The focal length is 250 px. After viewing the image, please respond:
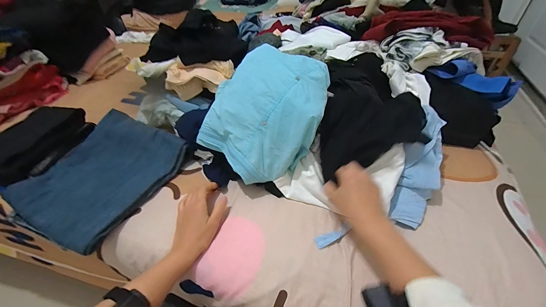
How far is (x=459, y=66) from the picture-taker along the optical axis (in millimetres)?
634

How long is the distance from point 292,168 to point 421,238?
0.26 metres

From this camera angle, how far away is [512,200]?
49.0cm

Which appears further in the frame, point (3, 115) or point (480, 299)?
point (3, 115)

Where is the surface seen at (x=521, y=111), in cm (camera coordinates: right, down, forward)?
(128.6, -21.9, 129.8)

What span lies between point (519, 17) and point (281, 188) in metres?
1.98

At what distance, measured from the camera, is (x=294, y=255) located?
0.43m

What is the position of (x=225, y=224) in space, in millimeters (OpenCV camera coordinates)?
(-92, 135, 481)

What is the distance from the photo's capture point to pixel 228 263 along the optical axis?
44.3cm

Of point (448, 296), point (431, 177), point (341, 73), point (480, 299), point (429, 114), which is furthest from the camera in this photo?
point (341, 73)

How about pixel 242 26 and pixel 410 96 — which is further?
pixel 242 26

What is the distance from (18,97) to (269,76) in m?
0.88

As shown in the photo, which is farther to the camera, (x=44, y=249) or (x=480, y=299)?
(x=44, y=249)

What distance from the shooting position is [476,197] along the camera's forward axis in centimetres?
47.9

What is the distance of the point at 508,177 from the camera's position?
567 mm

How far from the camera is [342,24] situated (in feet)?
2.67

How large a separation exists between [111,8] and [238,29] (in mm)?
1006

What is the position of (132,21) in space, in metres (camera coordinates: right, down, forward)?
(-0.804, -0.754, 1.431)

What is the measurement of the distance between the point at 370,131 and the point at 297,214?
0.674 feet

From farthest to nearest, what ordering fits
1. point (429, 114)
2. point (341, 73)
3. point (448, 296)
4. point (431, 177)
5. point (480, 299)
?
point (341, 73) > point (429, 114) > point (431, 177) > point (480, 299) > point (448, 296)

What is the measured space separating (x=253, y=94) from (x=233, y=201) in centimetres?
22.1

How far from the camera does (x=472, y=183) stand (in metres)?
0.51

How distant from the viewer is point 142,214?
0.52m
